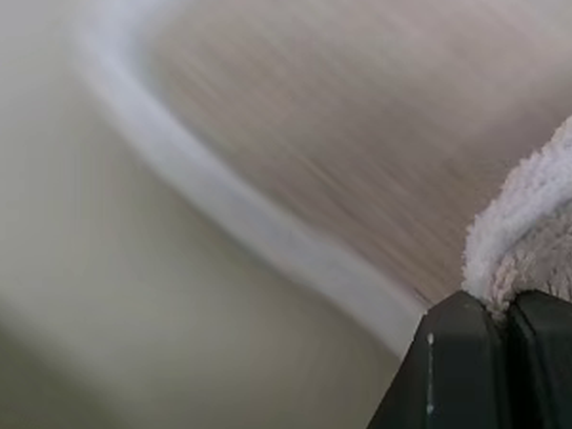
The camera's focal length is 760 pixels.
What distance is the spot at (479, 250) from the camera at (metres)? Its depth is about 0.084 m.
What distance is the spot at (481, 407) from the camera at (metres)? Its depth is about 0.065 m.
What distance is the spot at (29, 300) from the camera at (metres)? Its depth is about 0.174 m.
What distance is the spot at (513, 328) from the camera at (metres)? Its depth is about 0.079 m.
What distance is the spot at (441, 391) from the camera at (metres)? Its depth is about 0.067 m.
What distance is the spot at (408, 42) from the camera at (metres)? Its depth is about 0.178 m.
